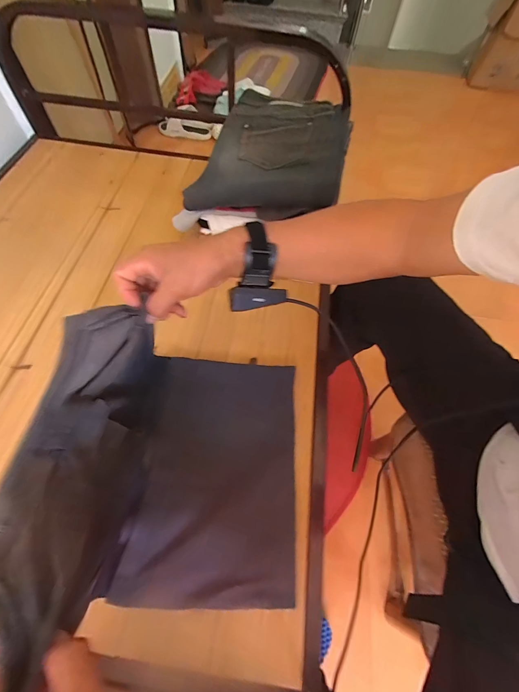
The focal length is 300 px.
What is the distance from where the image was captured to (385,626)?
2.105 ft

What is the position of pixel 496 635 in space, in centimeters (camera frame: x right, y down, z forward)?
(25.0, 30.3, 32.3)

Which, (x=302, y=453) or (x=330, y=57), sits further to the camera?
(x=330, y=57)

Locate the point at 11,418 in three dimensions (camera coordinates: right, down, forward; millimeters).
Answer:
(-369, 106, 450)

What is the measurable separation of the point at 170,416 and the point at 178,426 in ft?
0.059

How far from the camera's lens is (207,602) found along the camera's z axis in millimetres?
340

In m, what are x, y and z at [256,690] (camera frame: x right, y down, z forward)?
(-0.003, 0.360, 0.325)

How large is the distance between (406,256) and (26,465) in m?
0.424

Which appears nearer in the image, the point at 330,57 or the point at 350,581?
the point at 330,57

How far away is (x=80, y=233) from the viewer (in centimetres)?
63.6

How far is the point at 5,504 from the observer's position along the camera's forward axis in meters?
0.242

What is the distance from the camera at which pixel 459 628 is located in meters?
0.340

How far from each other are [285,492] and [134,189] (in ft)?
2.202

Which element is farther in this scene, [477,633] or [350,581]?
[350,581]

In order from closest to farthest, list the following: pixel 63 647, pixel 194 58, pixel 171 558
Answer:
pixel 63 647, pixel 171 558, pixel 194 58

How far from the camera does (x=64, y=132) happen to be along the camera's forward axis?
1.143 m

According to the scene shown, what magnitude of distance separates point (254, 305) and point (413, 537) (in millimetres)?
534

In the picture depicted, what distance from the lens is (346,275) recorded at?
360 millimetres

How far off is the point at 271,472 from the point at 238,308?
0.241 metres

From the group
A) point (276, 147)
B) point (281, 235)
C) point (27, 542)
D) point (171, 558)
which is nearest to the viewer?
point (27, 542)

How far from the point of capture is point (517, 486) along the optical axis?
0.312 m

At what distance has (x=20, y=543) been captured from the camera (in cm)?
23.2

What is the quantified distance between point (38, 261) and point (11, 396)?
0.295m
